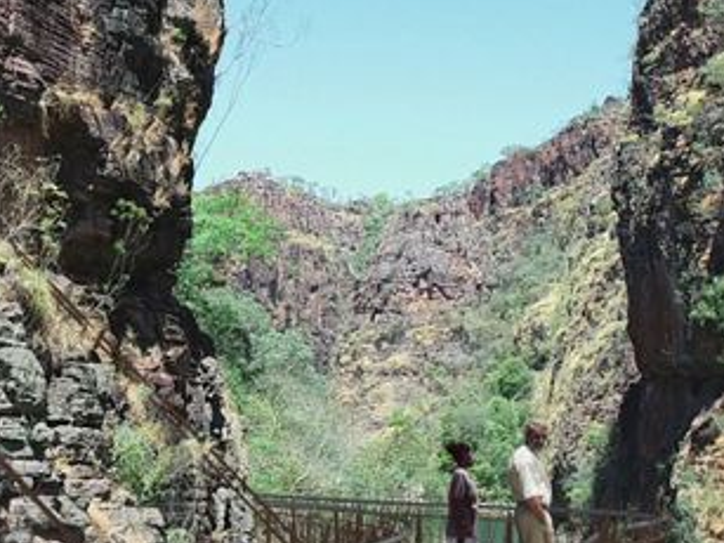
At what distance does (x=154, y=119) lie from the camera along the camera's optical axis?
59.8ft

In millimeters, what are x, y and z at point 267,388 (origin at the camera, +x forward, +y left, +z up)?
(49192, 3702, -4551)

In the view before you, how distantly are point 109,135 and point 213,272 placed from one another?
1717 cm

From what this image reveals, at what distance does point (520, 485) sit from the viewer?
11446 mm

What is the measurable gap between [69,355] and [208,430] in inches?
157

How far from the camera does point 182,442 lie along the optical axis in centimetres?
1567

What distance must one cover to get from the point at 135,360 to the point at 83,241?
1.72m

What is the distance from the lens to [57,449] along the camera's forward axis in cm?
1340

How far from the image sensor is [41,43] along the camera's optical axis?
15898mm

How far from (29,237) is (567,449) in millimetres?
51207

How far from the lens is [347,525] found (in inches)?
623

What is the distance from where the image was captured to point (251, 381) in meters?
42.0

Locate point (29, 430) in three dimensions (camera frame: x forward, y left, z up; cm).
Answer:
(1305, 350, -167)

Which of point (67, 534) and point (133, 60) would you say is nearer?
point (67, 534)

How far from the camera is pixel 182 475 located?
1524cm

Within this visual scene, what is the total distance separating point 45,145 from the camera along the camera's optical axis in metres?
15.6

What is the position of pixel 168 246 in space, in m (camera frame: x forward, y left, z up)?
(18.28, 2.81, 0.36)

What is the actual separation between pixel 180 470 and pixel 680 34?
3403 centimetres

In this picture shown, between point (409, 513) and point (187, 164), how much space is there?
6.11 meters
